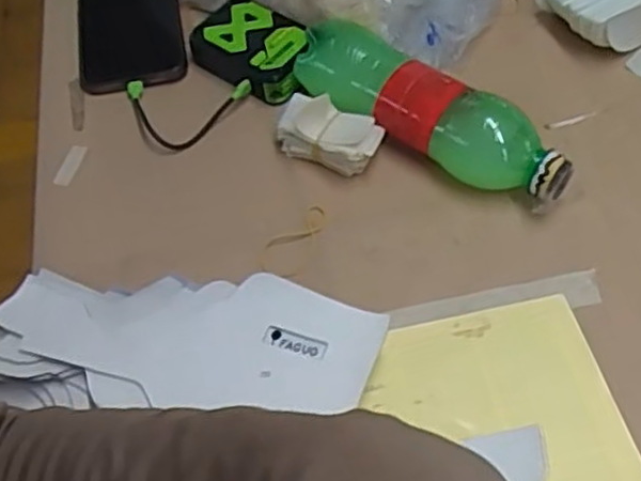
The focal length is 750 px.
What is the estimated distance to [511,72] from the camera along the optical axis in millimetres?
554

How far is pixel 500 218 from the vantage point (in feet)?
1.571

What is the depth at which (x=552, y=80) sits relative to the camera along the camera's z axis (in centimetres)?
54.7

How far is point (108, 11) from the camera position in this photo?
26.13 inches

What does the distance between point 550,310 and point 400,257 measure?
0.319 feet

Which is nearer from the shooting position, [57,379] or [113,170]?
[57,379]

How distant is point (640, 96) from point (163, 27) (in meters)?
0.393

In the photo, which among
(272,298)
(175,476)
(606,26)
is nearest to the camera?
(175,476)

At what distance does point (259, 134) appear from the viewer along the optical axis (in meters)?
0.536

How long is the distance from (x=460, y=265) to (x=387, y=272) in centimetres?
4.6

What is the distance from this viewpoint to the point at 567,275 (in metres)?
0.453

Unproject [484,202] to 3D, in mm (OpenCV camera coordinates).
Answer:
(108, -25, 486)

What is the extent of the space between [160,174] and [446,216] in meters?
0.198

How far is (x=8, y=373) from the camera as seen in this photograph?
41.5 centimetres

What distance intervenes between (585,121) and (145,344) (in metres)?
0.338

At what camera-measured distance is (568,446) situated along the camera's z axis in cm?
40.1

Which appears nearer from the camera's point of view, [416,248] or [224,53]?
[416,248]

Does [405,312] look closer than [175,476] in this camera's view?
No

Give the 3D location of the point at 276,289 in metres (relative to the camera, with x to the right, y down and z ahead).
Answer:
(-0.024, 0.027, 0.418)

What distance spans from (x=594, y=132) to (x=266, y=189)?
0.775 ft

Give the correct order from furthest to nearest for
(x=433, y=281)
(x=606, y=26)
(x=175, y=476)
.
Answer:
(x=606, y=26) → (x=433, y=281) → (x=175, y=476)

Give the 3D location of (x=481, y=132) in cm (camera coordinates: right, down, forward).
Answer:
(10.2, -6.9, 46.6)

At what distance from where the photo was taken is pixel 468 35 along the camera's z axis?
1.808 feet
